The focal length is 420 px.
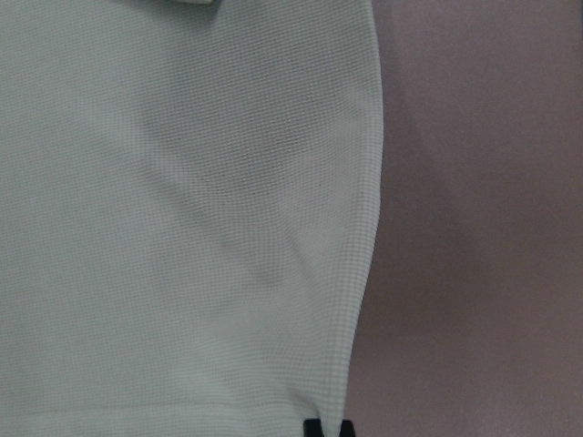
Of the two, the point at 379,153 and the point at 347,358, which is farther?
the point at 379,153

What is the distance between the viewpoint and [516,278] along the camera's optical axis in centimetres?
21.0

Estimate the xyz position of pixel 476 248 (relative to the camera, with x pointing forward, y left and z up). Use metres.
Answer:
(0.213, -0.093, -0.016)

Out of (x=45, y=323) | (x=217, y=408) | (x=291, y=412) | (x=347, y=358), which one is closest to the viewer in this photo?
(x=347, y=358)

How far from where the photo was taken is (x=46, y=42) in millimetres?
248

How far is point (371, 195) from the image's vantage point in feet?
0.657

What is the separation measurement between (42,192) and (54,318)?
0.075m

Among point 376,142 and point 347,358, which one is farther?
point 376,142

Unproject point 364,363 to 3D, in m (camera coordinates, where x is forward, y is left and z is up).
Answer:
(0.222, -0.038, -0.077)

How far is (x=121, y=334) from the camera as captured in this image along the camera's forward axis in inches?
9.46

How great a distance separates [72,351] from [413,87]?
9.52 inches

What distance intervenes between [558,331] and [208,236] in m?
0.186

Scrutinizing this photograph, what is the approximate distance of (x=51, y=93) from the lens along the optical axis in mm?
248

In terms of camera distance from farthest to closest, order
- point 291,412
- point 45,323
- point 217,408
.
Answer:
point 45,323
point 217,408
point 291,412

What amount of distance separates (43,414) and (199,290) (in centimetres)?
12.3

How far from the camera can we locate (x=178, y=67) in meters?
0.235

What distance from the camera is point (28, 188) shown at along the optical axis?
9.86 inches

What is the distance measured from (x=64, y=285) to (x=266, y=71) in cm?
17.0

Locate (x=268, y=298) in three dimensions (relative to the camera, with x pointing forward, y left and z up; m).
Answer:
(0.223, 0.013, -0.043)

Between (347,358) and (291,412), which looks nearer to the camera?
(347,358)

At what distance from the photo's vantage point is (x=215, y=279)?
231 millimetres

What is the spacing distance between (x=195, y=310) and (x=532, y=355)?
0.577 ft

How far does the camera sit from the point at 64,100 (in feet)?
0.808
